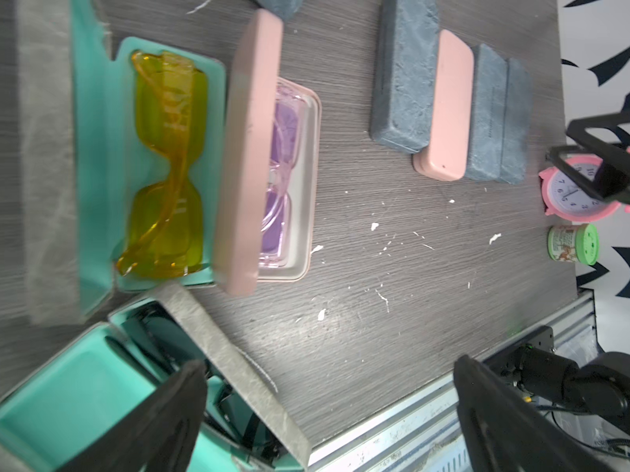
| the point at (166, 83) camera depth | 18.4 cm |
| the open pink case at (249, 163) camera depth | 14.8 cm |
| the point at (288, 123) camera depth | 23.6 cm |
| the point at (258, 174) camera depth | 15.0 cm |
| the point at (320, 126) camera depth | 26.1 cm |
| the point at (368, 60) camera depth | 28.7 cm |
